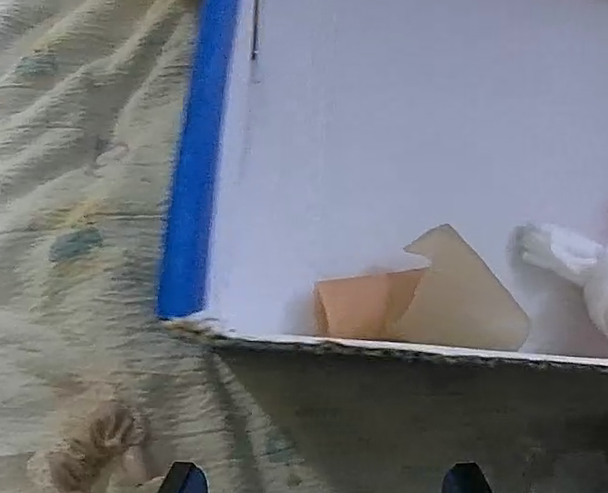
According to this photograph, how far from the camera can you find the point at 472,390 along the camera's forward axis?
0.599 feet

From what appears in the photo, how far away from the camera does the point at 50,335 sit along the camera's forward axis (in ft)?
0.577

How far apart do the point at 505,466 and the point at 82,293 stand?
155 mm

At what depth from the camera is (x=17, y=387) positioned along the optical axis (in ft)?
0.548

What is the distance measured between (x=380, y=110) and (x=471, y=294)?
0.266ft

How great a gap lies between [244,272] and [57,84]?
12.2 cm

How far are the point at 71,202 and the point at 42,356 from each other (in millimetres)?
59

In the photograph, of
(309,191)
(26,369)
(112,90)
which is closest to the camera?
(26,369)

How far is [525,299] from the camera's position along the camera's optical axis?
200mm

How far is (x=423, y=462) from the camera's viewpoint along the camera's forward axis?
17.1cm

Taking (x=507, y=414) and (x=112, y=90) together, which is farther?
(x=112, y=90)

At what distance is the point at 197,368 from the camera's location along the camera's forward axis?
17.5cm

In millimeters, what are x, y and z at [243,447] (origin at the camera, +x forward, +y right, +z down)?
(167, -19, 61)

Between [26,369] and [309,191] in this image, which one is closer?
[26,369]

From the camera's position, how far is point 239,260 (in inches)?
7.71

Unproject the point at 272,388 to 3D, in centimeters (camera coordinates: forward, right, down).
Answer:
(17.7, -1.0, 4.5)

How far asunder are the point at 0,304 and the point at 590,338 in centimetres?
21.7

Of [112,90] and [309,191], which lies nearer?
[309,191]

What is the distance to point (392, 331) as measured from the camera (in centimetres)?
18.0

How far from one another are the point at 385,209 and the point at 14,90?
166mm

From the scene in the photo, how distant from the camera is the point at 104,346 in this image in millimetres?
175

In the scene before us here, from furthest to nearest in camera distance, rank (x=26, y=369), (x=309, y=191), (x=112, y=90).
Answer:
(x=112, y=90), (x=309, y=191), (x=26, y=369)

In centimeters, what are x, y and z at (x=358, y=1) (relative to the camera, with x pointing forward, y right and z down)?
(22.6, 2.2, -10.5)
